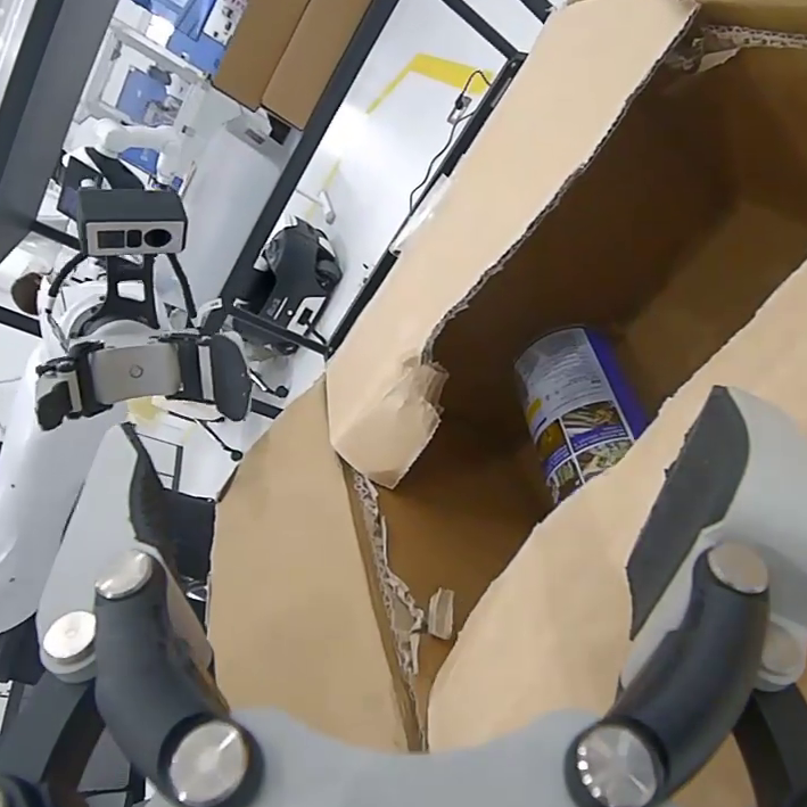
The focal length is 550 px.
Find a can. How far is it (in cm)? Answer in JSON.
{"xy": [581, 410], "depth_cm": 29.2}
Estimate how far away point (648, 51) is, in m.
0.193
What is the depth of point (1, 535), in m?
0.440
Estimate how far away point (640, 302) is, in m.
0.352
